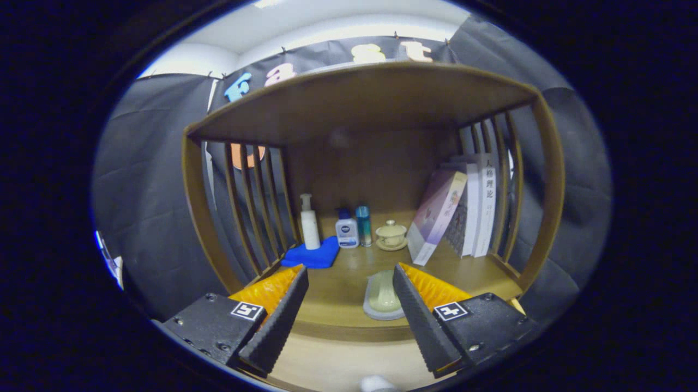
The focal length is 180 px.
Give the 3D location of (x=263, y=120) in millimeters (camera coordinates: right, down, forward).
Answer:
(-159, -158, 247)

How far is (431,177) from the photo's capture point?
45.7cm

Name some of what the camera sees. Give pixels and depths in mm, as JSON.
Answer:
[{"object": "lidded teacup", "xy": [391, 234], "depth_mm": 430}, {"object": "white pump bottle", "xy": [309, 224], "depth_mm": 484}, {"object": "blue cloth", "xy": [314, 255], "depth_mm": 425}, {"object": "small lotion bottle", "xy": [346, 230], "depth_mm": 482}, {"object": "table", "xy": [337, 293], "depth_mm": 290}, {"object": "pale soap dish", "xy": [383, 296], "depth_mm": 228}]

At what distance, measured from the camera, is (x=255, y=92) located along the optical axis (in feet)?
0.50

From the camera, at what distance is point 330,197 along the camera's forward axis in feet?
1.69

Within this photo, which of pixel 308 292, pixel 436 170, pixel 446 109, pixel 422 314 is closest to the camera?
pixel 422 314

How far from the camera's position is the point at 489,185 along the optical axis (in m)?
0.28

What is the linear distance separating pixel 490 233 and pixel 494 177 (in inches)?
5.64

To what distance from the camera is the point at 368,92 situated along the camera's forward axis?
0.21m

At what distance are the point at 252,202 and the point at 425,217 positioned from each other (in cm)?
40.5

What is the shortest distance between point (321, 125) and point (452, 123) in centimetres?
32.4

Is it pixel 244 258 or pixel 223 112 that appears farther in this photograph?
pixel 244 258

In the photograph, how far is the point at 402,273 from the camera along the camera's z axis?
122 millimetres

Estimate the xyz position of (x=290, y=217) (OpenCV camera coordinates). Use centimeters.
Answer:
(-19.5, 6.8, 51.8)

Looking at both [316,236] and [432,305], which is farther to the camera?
[316,236]

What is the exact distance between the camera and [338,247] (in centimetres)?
48.9

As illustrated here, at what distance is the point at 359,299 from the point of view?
0.873ft

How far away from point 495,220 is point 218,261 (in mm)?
543
